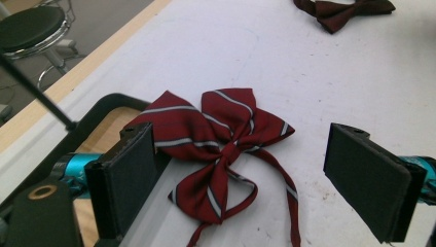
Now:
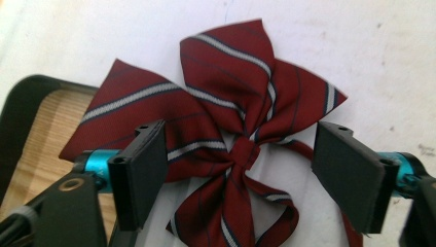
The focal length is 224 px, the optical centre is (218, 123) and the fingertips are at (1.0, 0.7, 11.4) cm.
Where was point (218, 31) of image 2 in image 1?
[226, 90]
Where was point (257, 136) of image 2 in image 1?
[238, 142]
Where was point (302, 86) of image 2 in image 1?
[270, 122]
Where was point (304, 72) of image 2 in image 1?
[272, 115]
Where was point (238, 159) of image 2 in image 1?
[224, 153]
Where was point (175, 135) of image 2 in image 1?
[189, 131]
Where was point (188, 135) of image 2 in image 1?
[197, 135]
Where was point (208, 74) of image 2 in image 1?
[215, 108]
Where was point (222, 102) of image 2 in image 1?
[221, 123]
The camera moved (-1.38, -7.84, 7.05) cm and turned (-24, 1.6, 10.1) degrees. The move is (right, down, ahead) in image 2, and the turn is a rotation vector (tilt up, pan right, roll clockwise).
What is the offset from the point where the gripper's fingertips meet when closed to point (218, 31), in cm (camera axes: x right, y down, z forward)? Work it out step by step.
Same point in image 1: (226, 90)
Lens distortion: small
With the camera's turn undone = (226, 90) rotated by (24, -1.6, -10.1) degrees = (204, -19)
Shift in y = -19 − 31 = -50 px
Pixels from centre = -19 − 123 = -142 px
Depth = (focal length × move down − pixels from centre × move ahead) ÷ shift = (224 × (-7.84) − (-142) × 7.05) ÷ (-50) = (-1756.16 − (-1001.1)) ÷ (-50) = -755.06 ÷ (-50) = 15.1 cm
Right of the camera = (x − centre x) × depth ÷ focal length = (218 − 218) × 15.1 ÷ 224 = 0.0 cm
Down from the camera = (y − centre y) × depth ÷ focal length = (31 − 123) × 15.1 ÷ 224 = -6.2 cm
Offset = (right, down, depth) − fingertips = (0.0, -6.2, 15.1) − (1.0, 0.7, 11.4) = (-1.0, -6.9, 3.7) cm
Between the fingers? no
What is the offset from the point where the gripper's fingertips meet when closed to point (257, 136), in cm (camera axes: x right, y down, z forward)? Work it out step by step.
Same point in image 1: (238, 142)
Lens distortion: small
With the camera's turn undone = (238, 142) rotated by (24, -1.6, -10.1) degrees = (227, 42)
Shift in y = 42 − 136 = -94 px
Pixels from centre = 42 − 123 = -81 px
Depth = (focal length × move down − pixels from centre × move ahead) ÷ shift = (224 × (-7.84) − (-81) × 7.05) ÷ (-94) = (-1756.16 − (-571.05)) ÷ (-94) = -1185.11 ÷ (-94) = 12.6 cm
Right of the camera = (x − centre x) × depth ÷ focal length = (257 − 218) × 12.6 ÷ 224 = 2.2 cm
Down from the camera = (y − centre y) × depth ÷ focal length = (136 − 123) × 12.6 ÷ 224 = 0.7 cm
Offset = (right, down, depth) − fingertips = (2.2, 0.7, 12.6) − (1.0, 0.7, 11.4) = (1.2, 0.0, 1.2) cm
Between the fingers? maybe
